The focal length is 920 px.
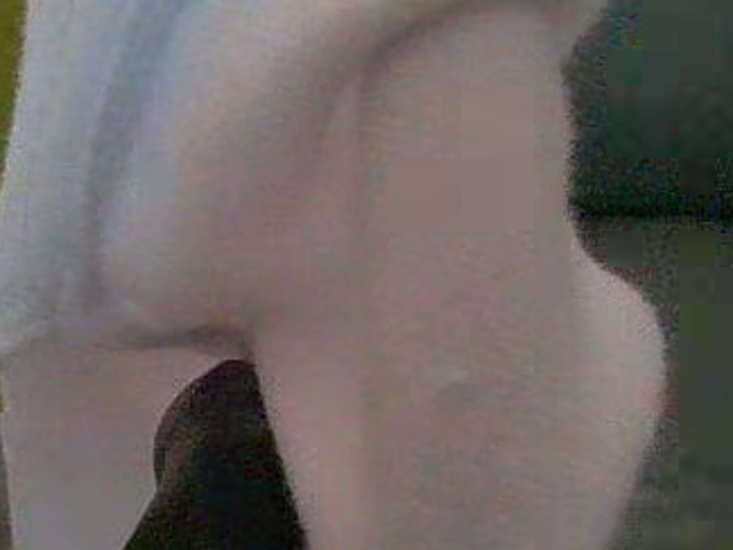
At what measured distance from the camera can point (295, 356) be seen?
2.35 inches

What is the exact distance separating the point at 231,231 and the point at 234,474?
0.69 inches

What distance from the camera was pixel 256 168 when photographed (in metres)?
0.058

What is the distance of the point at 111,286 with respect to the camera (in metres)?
0.065

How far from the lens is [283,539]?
60 mm

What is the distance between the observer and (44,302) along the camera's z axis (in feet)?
0.229

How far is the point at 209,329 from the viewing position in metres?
0.065

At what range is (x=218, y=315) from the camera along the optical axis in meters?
0.063

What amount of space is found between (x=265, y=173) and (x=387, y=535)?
2.4 centimetres

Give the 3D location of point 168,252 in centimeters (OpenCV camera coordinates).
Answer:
(-1.4, -0.2, 6.1)

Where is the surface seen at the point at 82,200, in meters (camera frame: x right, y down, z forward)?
(-0.020, -0.005, 0.063)

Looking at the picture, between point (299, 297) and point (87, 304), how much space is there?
0.062ft

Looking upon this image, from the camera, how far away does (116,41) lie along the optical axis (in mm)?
60

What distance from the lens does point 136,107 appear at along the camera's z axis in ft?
0.196

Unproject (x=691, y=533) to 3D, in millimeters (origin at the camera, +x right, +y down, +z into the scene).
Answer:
(125, 101, 367)
